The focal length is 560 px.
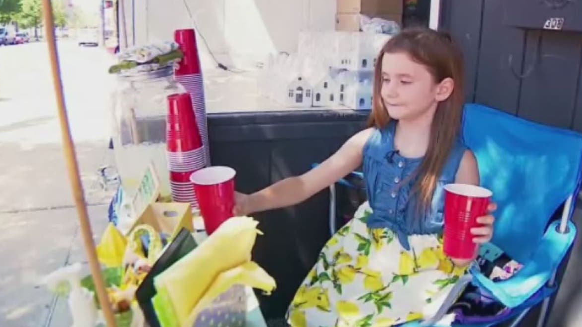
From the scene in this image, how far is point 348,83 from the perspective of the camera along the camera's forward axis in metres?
2.11

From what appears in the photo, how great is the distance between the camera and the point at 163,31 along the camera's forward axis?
3.00 metres

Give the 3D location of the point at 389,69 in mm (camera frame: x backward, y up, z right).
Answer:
(-1424, 240, 249)

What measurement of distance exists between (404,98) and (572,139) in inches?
16.8

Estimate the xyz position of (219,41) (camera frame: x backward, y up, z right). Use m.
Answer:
(-3.09, 0.67, -0.40)

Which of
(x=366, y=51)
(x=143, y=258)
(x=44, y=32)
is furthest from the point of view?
(x=366, y=51)

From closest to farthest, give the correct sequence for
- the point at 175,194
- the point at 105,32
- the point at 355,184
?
the point at 175,194
the point at 355,184
the point at 105,32

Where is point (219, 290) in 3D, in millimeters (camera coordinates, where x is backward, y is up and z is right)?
(-776, -175, -99)

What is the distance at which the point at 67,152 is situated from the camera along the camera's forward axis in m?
0.45

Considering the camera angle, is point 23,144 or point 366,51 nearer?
point 366,51

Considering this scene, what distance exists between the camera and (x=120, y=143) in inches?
60.3

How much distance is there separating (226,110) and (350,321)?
0.93m

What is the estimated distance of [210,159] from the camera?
1954 millimetres

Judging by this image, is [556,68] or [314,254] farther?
[314,254]

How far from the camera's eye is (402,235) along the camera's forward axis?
1467 millimetres

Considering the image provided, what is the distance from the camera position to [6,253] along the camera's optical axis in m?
3.33

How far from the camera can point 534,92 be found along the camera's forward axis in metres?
1.75

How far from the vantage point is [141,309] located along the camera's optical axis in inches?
30.4

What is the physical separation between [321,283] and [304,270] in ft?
2.42

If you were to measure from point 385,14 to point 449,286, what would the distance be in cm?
163

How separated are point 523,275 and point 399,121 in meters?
0.50

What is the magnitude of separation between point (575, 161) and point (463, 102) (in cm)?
33

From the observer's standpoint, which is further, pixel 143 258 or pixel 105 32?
pixel 105 32
